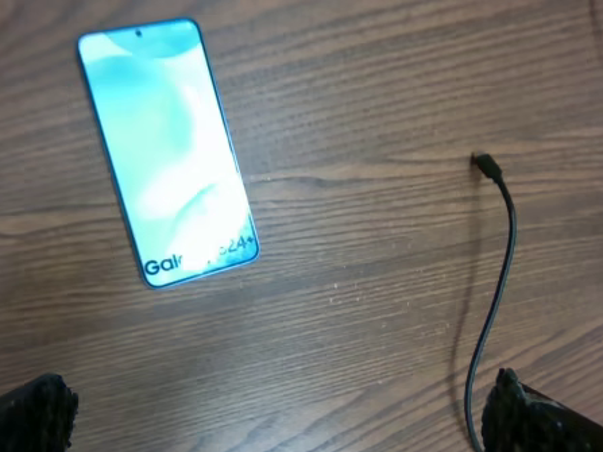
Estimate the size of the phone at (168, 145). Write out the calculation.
Actual span ≈ 15.8 cm
Edge pixels: (135, 26), (204, 274)
Apparent span = sqrt((204 - 135)^2 + (274 - 26)^2) = 257 px
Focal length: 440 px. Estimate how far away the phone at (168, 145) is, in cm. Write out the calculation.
Distance = focal length * actual span / apparent span = 440 * 15.8 / 257 = 27.1 cm
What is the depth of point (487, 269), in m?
0.349
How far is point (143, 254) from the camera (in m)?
0.270
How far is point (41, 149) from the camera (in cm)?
26.1
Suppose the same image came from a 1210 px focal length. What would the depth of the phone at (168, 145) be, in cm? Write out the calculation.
Distance = focal length * actual span / apparent span = 1210 * 15.8 / 257 = 74.4 cm
